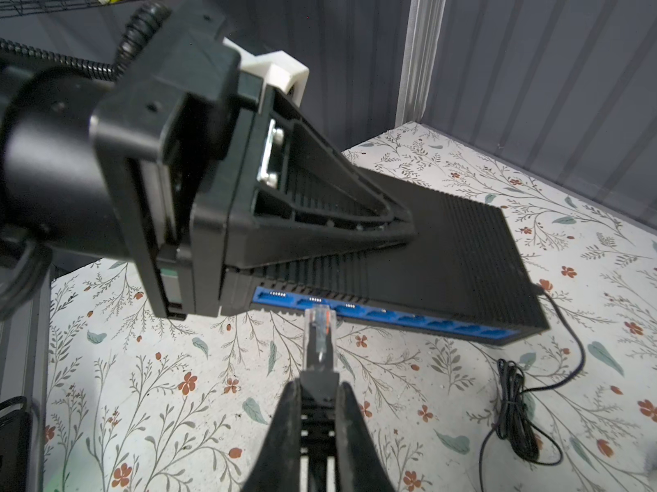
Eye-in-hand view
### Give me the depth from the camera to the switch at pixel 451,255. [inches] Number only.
5.1

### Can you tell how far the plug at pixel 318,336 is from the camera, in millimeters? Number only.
94

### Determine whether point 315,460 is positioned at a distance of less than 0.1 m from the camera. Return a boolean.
True

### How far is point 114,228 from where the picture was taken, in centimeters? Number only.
8.1

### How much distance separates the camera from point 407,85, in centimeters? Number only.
60.9

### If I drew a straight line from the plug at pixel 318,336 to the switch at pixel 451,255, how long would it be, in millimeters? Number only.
73

